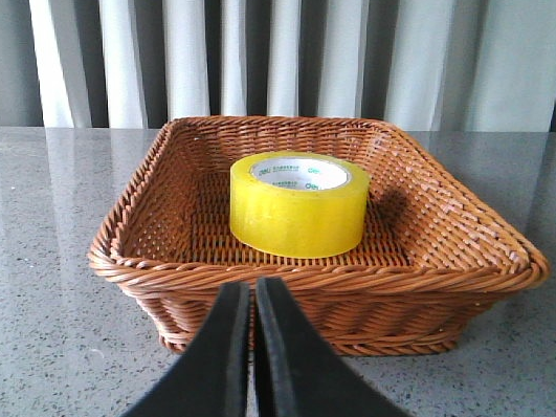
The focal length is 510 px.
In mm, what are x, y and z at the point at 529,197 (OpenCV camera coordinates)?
(261, -12, 547)

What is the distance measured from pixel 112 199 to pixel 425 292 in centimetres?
34.5

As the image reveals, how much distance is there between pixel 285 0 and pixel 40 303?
20.79 inches

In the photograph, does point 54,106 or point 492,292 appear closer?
point 492,292

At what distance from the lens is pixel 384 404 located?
0.07m

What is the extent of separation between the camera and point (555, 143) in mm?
743

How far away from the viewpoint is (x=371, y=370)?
297 millimetres

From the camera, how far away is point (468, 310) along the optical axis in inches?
11.14

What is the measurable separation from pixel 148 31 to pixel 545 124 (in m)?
0.62

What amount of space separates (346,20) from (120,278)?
57.9 centimetres

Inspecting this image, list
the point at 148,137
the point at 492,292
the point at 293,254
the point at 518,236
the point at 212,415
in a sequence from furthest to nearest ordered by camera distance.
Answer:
the point at 148,137, the point at 293,254, the point at 518,236, the point at 492,292, the point at 212,415

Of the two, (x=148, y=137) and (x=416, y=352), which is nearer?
(x=416, y=352)

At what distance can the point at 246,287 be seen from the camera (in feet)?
0.35

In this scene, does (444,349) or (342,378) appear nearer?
(342,378)

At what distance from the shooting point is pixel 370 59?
0.77 metres

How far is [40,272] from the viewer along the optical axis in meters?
0.38

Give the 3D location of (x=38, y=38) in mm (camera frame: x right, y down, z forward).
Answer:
(-328, -232, 687)

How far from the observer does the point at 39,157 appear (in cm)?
61.6

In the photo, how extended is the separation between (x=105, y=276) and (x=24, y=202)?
0.29 metres

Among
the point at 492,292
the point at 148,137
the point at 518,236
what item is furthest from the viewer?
the point at 148,137

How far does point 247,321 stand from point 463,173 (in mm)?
568

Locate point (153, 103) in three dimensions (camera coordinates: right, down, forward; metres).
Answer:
(-0.189, -0.160, 0.767)

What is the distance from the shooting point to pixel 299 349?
8.2cm
